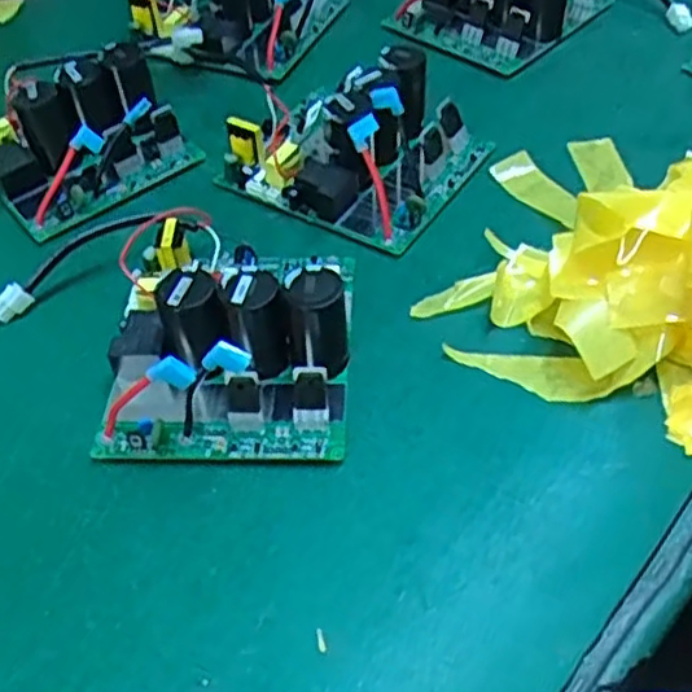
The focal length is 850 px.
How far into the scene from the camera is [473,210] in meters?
0.512

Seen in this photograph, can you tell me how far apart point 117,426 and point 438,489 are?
157 millimetres

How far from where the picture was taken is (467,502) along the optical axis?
0.384 m

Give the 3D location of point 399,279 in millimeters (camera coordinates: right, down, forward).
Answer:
(30, -38, 482)

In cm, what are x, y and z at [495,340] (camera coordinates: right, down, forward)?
(7.8, -0.3, 44.6)

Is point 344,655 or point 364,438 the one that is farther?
point 364,438

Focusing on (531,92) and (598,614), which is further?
(531,92)

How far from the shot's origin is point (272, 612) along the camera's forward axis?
0.353 metres

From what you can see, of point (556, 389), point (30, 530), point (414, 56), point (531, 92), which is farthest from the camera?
point (531, 92)

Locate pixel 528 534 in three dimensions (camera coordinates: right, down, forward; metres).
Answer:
(0.079, 0.082, 0.371)

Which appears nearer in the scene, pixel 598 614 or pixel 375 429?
pixel 598 614

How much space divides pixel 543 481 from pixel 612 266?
0.111 meters

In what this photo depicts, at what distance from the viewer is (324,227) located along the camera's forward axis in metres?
0.509

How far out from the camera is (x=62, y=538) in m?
0.380

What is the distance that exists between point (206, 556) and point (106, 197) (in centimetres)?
26.3

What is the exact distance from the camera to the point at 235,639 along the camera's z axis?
34.6cm

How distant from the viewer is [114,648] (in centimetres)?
34.5

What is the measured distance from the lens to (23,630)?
35.2 cm

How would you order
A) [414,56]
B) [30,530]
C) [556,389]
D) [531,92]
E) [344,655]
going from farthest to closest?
[531,92], [414,56], [556,389], [30,530], [344,655]

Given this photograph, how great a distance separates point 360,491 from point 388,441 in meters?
0.031

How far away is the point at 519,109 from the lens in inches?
22.85

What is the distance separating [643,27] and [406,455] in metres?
0.431

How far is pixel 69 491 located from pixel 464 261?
0.799ft
